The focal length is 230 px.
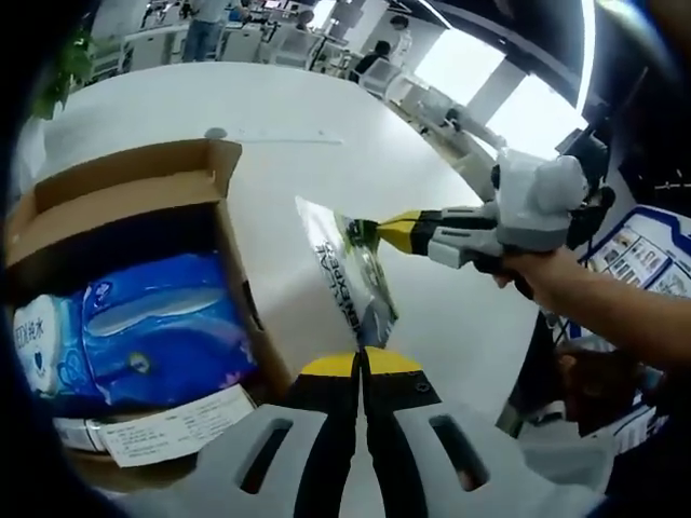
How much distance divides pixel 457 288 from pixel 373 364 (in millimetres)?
292

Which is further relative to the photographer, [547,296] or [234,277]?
[547,296]

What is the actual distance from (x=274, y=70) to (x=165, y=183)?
0.706m

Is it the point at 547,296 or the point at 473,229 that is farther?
the point at 473,229

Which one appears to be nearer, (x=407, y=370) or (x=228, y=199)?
(x=407, y=370)

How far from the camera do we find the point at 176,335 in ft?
0.327

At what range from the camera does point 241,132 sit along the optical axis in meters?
0.318

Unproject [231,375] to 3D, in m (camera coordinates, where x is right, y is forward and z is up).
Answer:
(-0.076, 0.111, -0.077)

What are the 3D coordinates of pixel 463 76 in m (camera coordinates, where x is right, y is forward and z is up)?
(2.317, 3.428, 3.720)

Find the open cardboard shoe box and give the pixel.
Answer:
[130,194]

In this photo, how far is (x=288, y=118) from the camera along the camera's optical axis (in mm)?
407

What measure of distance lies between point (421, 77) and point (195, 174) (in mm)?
5753

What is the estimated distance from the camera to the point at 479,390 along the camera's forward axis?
0.792 feet

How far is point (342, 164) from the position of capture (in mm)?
384

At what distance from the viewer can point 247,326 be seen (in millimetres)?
122

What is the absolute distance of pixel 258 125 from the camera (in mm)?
349

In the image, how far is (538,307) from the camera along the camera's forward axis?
1.536 ft

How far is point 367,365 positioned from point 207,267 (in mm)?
121
